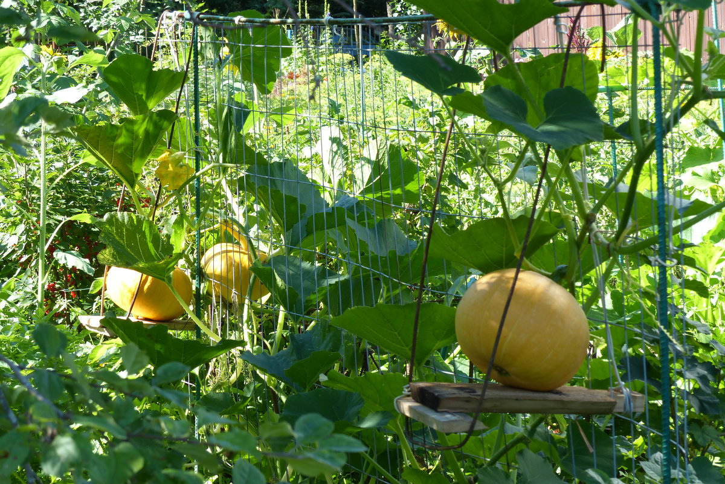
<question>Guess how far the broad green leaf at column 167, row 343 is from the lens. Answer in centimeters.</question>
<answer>I'd estimate 234.7 cm.</answer>
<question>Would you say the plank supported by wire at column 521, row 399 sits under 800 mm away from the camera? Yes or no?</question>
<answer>no</answer>
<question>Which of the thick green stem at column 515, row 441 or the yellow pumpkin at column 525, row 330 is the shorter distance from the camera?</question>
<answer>Going with the yellow pumpkin.</answer>
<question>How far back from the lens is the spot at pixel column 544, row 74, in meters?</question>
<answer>Roughly 1.791 m.</answer>
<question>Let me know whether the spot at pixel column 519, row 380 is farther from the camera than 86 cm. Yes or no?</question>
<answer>yes</answer>
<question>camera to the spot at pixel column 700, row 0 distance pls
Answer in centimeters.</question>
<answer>The depth is 142.8 cm.</answer>
